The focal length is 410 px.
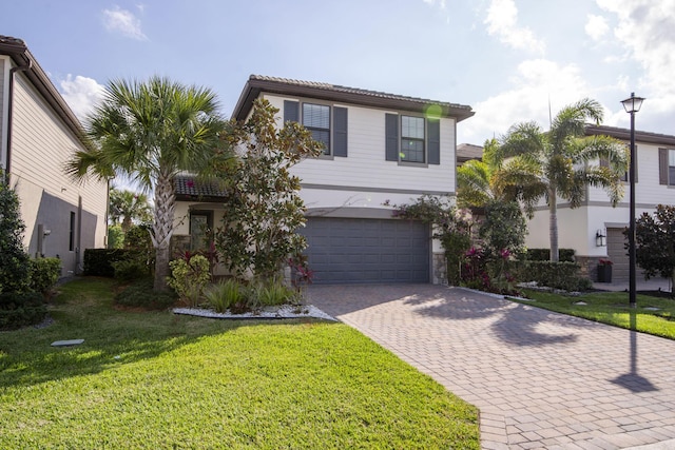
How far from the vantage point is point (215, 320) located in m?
7.73

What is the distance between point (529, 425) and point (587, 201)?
16.2m

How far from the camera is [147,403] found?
382 cm

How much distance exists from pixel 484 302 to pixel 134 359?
8188 mm

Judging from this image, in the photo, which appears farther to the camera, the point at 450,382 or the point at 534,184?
the point at 534,184

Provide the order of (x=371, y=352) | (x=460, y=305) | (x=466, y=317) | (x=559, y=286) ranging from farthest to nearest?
(x=559, y=286) → (x=460, y=305) → (x=466, y=317) → (x=371, y=352)

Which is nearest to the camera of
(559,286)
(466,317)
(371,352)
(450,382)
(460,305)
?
(450,382)

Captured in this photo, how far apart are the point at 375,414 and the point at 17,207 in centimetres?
807

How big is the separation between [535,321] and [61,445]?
7929mm

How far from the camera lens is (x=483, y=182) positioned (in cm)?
1667

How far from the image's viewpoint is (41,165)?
37.7 feet

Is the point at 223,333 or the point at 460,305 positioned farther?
the point at 460,305

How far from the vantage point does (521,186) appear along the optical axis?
14930 millimetres

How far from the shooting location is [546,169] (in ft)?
47.6

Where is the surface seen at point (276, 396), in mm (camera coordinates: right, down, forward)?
(-600, 1700, 4023)

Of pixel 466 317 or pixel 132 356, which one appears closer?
pixel 132 356

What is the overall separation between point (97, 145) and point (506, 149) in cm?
1292

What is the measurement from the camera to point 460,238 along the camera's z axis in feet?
43.8

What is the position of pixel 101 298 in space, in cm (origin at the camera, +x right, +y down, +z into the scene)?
(-567, 177, 978)

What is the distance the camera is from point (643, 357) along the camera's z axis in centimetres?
584

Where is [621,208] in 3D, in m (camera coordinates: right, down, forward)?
(12.33, -0.73, 17.66)

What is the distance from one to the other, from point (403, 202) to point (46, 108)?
11.3 m

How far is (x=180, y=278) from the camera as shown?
8969 mm
